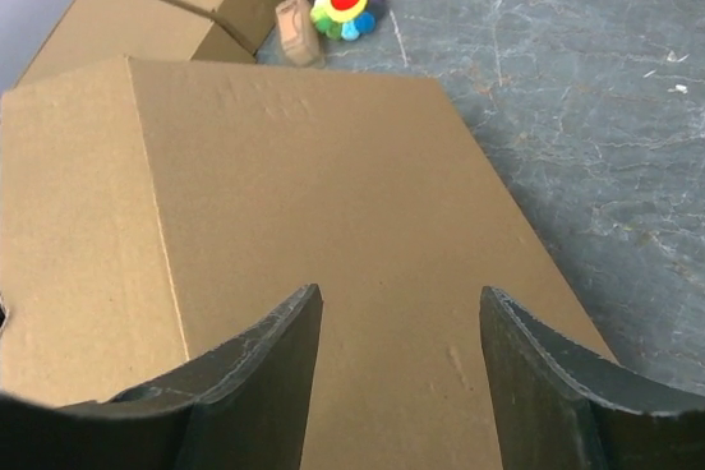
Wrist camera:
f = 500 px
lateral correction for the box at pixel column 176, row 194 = left
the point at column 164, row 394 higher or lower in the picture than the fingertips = lower
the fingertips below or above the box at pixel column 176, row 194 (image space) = below
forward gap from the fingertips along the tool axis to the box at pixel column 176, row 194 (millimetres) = 56
